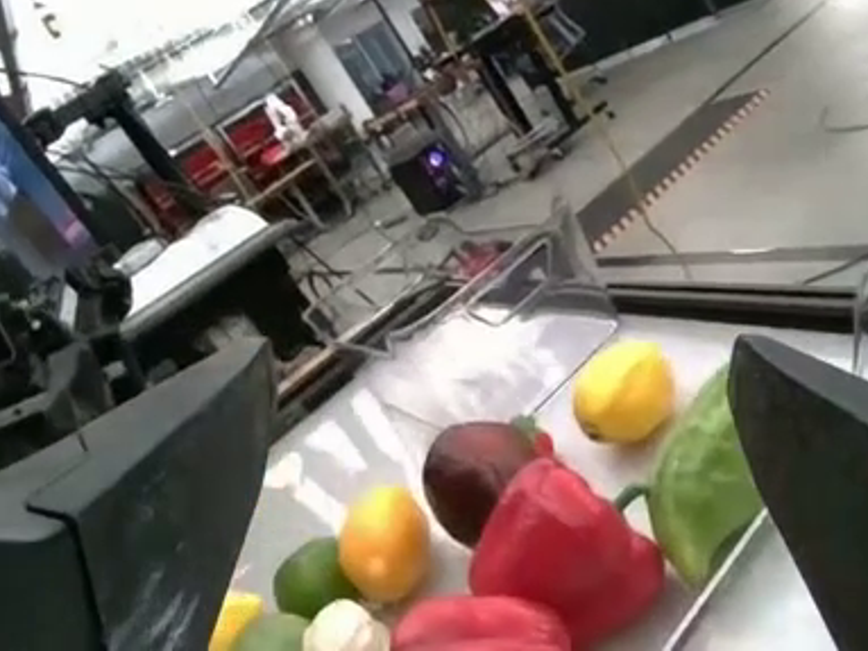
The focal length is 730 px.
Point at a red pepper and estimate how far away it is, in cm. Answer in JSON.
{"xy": [565, 559], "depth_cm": 30.4}
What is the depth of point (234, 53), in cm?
486.1
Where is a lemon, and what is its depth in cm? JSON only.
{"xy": [624, 382], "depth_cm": 41.1}
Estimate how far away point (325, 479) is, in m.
0.627
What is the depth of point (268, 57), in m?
4.940
